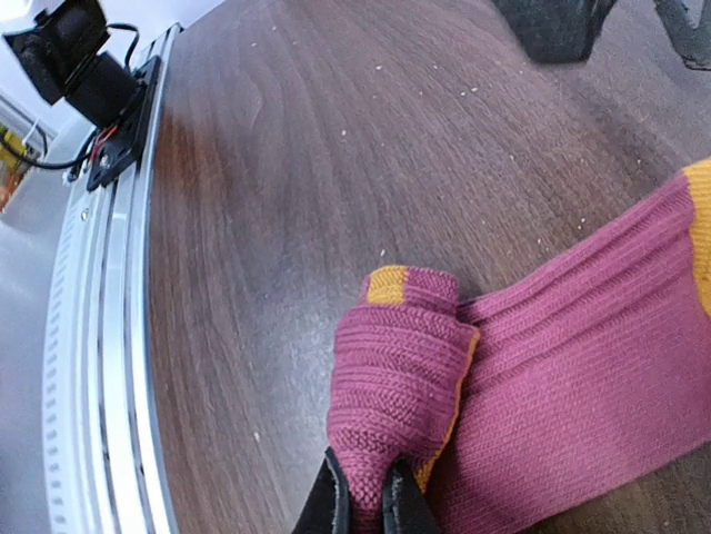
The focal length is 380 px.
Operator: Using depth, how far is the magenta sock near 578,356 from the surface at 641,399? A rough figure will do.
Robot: 1 in
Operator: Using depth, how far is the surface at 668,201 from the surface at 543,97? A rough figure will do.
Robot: 3 in
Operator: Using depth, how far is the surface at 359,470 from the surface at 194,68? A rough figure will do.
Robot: 14 in
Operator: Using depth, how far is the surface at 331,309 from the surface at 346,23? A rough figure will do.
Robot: 8 in
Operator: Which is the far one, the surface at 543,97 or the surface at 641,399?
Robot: the surface at 543,97
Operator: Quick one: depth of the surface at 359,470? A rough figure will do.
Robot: 3 in
